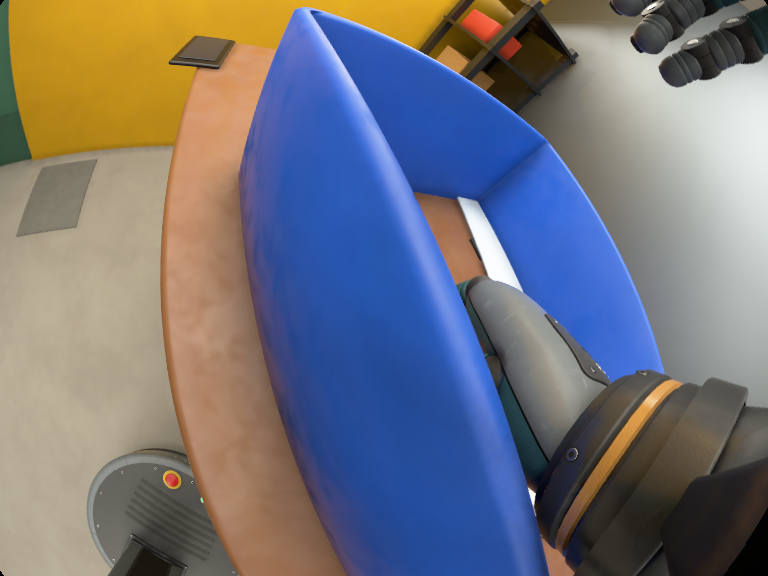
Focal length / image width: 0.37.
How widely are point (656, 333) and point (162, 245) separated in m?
1.34

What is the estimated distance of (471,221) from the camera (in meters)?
0.43

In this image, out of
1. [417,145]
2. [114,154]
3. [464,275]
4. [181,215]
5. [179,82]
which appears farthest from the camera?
[114,154]

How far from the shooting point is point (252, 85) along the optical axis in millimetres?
326

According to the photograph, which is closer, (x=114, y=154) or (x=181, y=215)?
(x=181, y=215)

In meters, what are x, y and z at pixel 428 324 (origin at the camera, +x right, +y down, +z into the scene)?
(0.009, 0.007, 0.058)

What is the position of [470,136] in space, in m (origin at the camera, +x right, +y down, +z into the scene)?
(0.107, -0.188, 0.311)

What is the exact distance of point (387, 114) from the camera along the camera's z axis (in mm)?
249

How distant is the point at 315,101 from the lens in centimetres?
9.5

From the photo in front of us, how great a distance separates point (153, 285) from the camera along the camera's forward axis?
0.78m

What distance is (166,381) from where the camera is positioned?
27.13 inches

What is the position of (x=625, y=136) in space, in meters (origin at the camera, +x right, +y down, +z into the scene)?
(0.945, -0.593, 0.730)

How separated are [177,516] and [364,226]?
79.5cm

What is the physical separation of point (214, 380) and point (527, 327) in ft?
0.63

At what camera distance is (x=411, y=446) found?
66 mm

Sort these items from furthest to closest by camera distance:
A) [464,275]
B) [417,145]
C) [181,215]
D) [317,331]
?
[464,275]
[417,145]
[181,215]
[317,331]

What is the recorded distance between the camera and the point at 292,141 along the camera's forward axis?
116mm

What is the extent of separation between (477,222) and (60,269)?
1.33 m

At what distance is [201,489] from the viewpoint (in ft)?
0.42

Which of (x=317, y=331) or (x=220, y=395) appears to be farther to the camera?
(x=220, y=395)

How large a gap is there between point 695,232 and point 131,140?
2368mm

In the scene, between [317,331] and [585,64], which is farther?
[585,64]

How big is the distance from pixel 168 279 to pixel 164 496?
64.0 cm
